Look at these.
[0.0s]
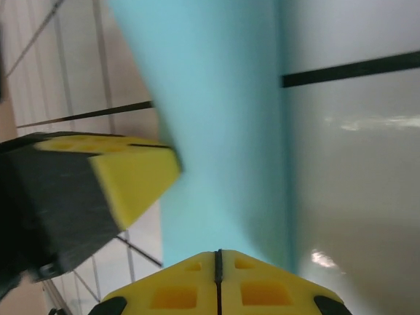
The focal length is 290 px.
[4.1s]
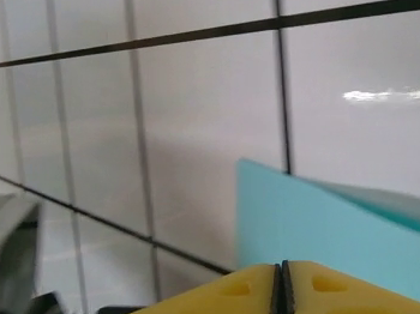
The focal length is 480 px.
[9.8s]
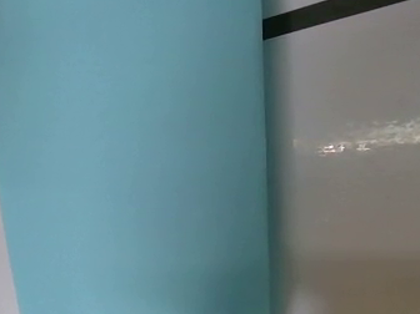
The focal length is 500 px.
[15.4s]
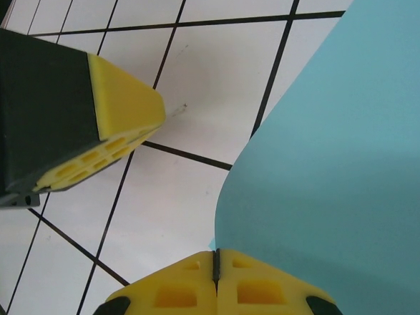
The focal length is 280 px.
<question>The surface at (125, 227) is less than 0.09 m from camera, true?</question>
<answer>no</answer>
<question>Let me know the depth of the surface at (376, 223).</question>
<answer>Roughly 0.122 m.</answer>
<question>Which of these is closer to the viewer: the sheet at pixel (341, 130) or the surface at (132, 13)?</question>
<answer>Looks like the sheet at pixel (341, 130).</answer>
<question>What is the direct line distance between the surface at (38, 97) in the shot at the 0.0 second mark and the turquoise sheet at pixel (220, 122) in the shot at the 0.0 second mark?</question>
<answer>Roughly 0.353 m in a straight line.</answer>
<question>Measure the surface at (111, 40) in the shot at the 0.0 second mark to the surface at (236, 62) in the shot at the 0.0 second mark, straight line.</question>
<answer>My estimate is 0.115 m.</answer>
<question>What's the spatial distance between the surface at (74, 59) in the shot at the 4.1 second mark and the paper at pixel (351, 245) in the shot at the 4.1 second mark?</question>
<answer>Roughly 0.206 m.</answer>
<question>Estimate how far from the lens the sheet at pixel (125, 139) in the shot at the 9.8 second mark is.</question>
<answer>0.118 m.</answer>
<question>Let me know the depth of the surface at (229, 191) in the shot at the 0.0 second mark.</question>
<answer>Roughly 0.122 m.</answer>
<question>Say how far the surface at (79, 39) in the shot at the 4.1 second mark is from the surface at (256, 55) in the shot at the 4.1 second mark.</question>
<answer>Looks like 0.149 m.</answer>
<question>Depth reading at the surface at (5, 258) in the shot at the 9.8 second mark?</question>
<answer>Roughly 0.171 m.</answer>
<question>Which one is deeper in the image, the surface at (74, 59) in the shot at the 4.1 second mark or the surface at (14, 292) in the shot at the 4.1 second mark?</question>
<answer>That would be the surface at (74, 59) in the shot at the 4.1 second mark.</answer>
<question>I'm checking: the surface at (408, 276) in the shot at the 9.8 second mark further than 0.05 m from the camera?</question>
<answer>yes</answer>
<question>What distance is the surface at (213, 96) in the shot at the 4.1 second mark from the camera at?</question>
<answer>0.190 m, roughly.</answer>
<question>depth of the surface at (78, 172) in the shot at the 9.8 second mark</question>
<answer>It's about 0.130 m away.</answer>
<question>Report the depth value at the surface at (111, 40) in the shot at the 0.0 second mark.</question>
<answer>Roughly 0.186 m from the viewpoint.</answer>
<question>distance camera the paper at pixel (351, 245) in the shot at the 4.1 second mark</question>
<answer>Maybe 0.149 m.</answer>
